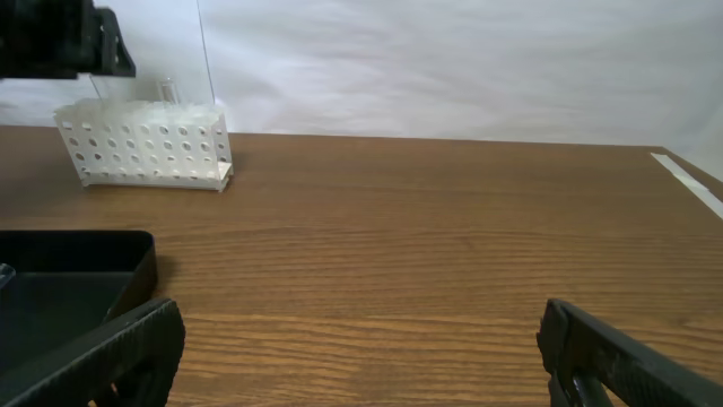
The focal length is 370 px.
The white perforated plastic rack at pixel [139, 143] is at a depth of 429 millimeters.
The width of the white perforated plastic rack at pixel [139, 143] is 101 millimeters.
